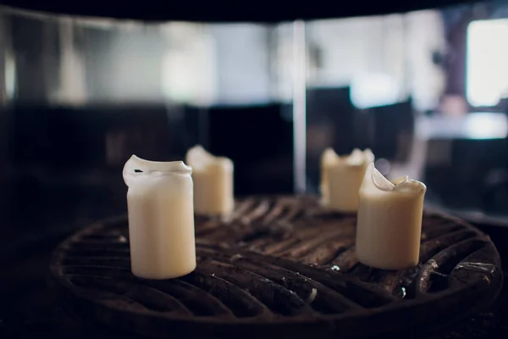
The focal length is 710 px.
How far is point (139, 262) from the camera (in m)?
0.73
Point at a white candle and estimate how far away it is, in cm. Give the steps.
Pixel: (160, 218)
Edge pixels: (154, 161), (165, 278)
Span in pixels = sqrt((165 - 154)^2 + (278 - 161)^2) = 118 px
True span: about 12.0 cm
Depth = focal length * true span / span in pixels = 710 * 12.0 / 118 = 72.2 cm
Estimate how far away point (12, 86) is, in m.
1.03
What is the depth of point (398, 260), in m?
0.75
